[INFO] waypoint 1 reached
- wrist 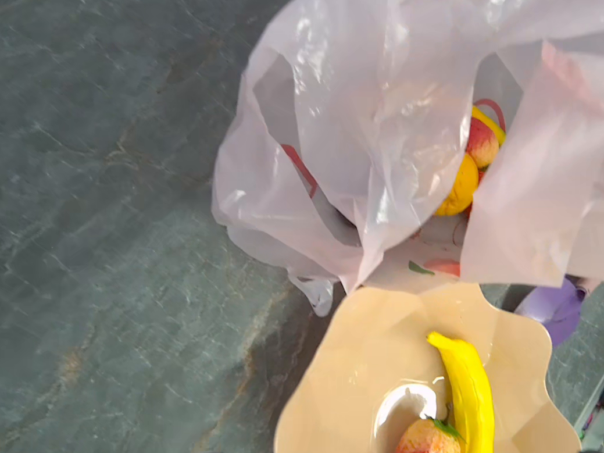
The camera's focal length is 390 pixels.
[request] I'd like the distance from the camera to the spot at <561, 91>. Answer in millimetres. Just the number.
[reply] 141
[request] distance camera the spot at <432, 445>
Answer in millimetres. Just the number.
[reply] 271
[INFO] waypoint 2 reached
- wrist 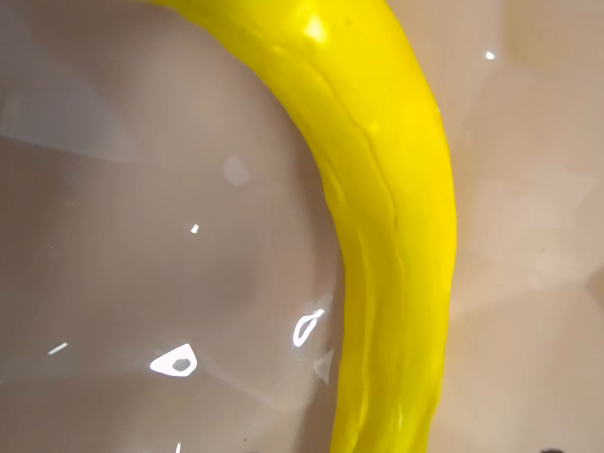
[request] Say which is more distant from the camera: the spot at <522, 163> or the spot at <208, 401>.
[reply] spot at <208, 401>
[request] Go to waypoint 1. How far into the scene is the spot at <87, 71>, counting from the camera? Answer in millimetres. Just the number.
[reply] 361
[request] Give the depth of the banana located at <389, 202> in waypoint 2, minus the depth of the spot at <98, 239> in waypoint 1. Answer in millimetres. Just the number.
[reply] -239
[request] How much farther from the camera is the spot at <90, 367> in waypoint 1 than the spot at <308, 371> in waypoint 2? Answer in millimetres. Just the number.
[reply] 166
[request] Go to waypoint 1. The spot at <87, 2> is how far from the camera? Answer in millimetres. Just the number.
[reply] 376
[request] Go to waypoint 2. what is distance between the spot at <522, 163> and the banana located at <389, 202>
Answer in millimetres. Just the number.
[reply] 45
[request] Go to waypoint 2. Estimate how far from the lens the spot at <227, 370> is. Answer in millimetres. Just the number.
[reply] 138
